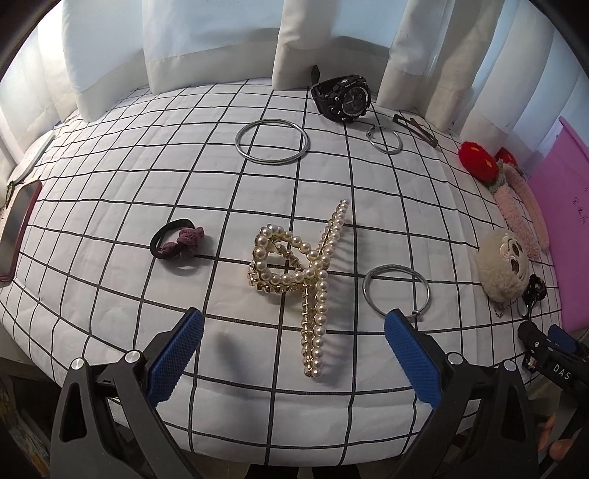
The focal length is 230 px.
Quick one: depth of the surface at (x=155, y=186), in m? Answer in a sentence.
In this image, the depth of the surface at (x=155, y=186) is roughly 0.168 m.
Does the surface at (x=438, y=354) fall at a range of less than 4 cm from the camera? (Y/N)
N
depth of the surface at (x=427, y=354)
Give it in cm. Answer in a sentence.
The estimated depth of the surface at (x=427, y=354) from the camera is 6.8 cm.
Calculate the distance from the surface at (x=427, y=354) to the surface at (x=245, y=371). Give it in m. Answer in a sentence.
A straight line from the surface at (x=427, y=354) to the surface at (x=245, y=371) would be 0.097 m long.
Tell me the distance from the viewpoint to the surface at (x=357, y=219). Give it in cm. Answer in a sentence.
The surface at (x=357, y=219) has a depth from the camera of 17.1 cm.
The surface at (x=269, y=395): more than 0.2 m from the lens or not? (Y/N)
N
